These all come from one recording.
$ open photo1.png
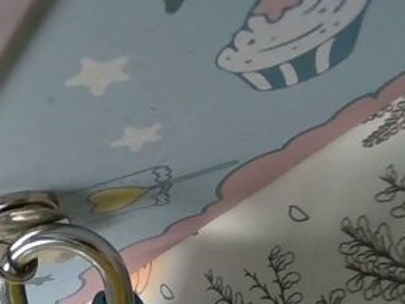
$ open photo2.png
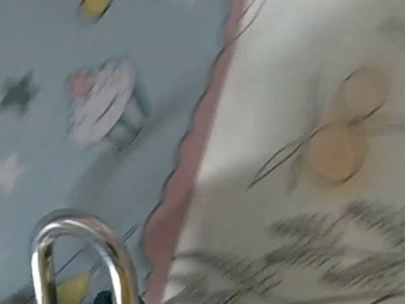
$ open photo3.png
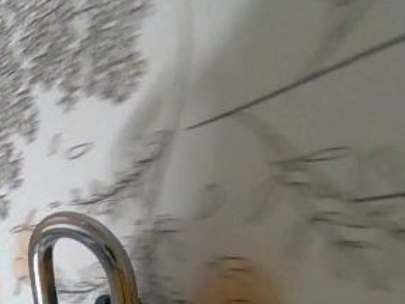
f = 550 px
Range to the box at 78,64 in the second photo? approx. 9.3 cm
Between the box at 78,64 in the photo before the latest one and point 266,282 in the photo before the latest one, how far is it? approx. 5.5 cm
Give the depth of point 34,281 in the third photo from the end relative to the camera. approx. 11.0 cm
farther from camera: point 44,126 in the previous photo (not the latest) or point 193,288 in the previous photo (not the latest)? point 193,288 in the previous photo (not the latest)
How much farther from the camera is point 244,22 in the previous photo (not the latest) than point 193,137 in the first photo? 3.6 cm
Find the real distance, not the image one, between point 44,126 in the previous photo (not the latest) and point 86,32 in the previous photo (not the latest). approx. 1.7 cm
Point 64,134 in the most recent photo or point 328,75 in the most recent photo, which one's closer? point 328,75 in the most recent photo
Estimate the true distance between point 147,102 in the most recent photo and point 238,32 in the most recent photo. approx. 2.4 cm
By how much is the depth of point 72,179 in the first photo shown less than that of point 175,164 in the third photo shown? 2.3 cm
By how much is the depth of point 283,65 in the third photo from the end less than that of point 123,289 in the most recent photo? 2.1 cm
